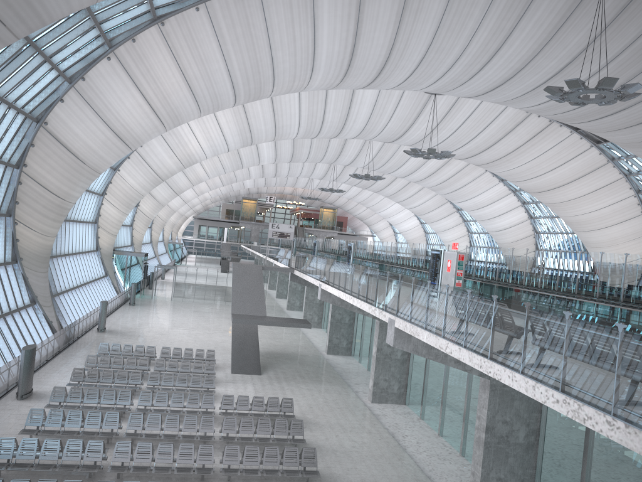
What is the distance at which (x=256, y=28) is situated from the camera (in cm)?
2521

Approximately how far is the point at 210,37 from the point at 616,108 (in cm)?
2413

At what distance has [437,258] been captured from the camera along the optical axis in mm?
20571

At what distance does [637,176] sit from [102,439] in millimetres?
47267

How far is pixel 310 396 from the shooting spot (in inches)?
947

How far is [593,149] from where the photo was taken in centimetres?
4725

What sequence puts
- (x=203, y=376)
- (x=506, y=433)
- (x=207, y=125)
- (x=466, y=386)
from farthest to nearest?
1. (x=207, y=125)
2. (x=203, y=376)
3. (x=466, y=386)
4. (x=506, y=433)

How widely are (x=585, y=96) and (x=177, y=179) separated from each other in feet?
154

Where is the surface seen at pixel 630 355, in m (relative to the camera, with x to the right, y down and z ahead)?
(3.41, 1.26, 6.13)

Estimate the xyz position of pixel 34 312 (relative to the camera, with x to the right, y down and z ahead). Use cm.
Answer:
(-1408, 353, 2730)

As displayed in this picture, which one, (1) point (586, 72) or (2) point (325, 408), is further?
(1) point (586, 72)

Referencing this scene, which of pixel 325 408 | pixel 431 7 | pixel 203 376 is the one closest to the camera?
pixel 325 408

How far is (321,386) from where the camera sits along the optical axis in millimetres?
25830

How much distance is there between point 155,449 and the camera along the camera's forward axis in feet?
51.1

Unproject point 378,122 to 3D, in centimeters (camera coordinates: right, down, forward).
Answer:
(491, -1011, 4757)

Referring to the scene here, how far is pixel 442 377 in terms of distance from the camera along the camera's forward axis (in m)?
21.1

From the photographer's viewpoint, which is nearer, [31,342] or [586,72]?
[31,342]

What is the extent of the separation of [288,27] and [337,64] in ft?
14.4

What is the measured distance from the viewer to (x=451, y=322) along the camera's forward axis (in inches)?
423

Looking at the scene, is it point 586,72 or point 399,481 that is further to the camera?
point 586,72

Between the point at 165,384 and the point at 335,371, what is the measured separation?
10.1 m

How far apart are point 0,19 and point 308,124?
3602 centimetres

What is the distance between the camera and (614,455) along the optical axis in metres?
12.1
